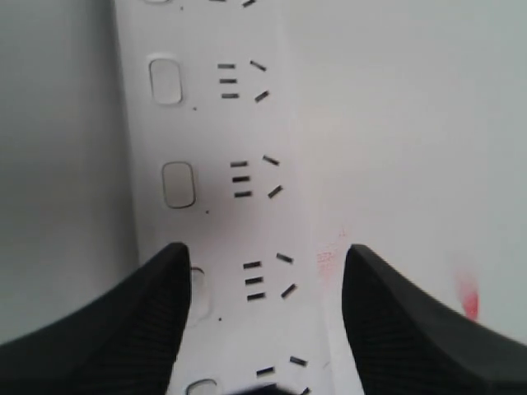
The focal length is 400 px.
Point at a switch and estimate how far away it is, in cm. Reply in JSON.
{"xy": [178, 176], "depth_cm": 15.3}
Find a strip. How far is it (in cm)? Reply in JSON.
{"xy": [293, 287], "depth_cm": 16.7}
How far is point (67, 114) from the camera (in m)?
0.169
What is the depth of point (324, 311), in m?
0.205
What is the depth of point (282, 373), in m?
0.163
